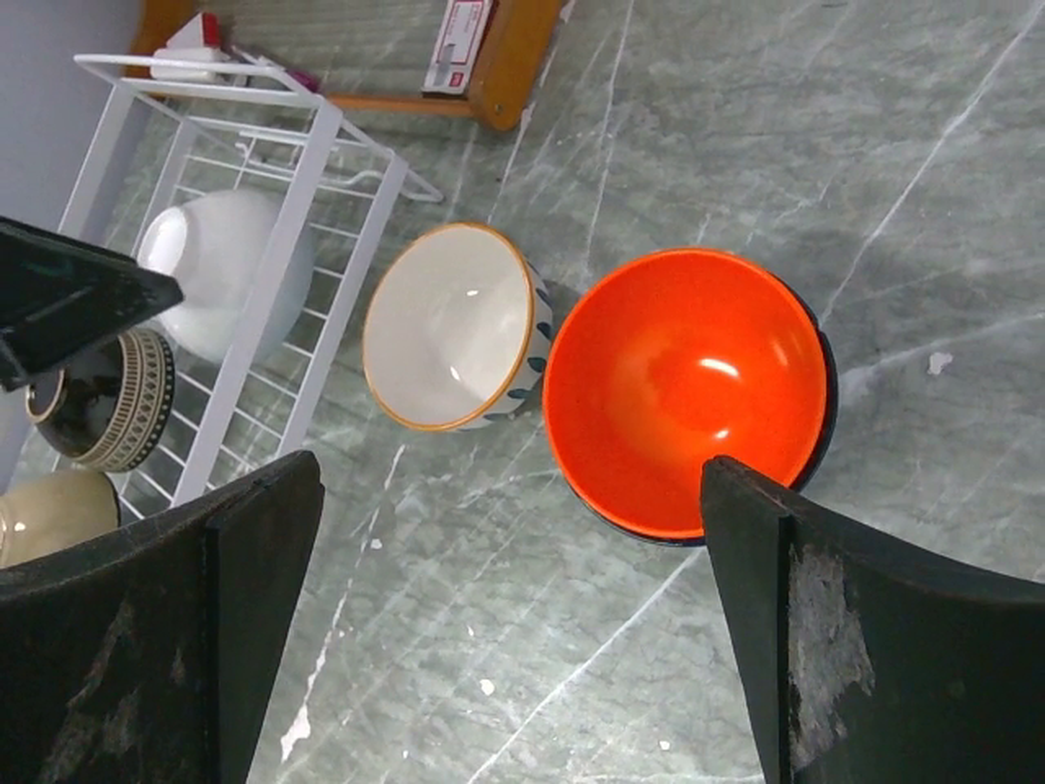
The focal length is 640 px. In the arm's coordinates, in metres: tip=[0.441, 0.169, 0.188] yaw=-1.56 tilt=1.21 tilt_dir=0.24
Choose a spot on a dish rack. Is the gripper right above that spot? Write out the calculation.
Dish rack: pixel (222, 412)
Spot straight below the gripper: (690, 500)
Error right in the picture ≈ -0.229 m
Error up in the picture ≈ 0.050 m
Picture right, in the arm's axes = (cos(yaw), sin(yaw)) = (cos(-1.56), sin(-1.56)) = (0.011, -1.000)
Picture up, in the arm's axes = (-sin(yaw), cos(yaw)) = (1.000, 0.011)
Move = error right × picture right + error up × picture up = -0.229 × (0.011, -1.000) + 0.050 × (1.000, 0.011) = (0.047, 0.230) m
New position = tip + move = (0.441, 0.169) + (0.047, 0.230) = (0.488, 0.399) m
Length of the move = √(0.047² + 0.230²) = 0.235 m
Lined up (within 0.02 m)? 0.235 ≥ 0.02, so no
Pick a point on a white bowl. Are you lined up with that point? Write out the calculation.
White bowl: pixel (208, 240)
Spot straight below the gripper: (690, 500)
Error right in the picture ≈ -0.269 m
Error up in the picture ≈ 0.161 m
Picture right, in the arm's axes = (cos(yaw), sin(yaw)) = (cos(-1.56), sin(-1.56)) = (0.011, -1.000)
Picture up, in the arm's axes = (-sin(yaw), cos(yaw)) = (1.000, 0.011)
Move = error right × picture right + error up × picture up = -0.269 × (0.011, -1.000) + 0.161 × (1.000, 0.011) = (0.158, 0.271) m
New position = tip + move = (0.441, 0.169) + (0.158, 0.271) = (0.599, 0.440) m
Length of the move = √(0.158² + 0.271²) = 0.314 m
Lined up (within 0.02 m)? 0.314 ≥ 0.02, so no
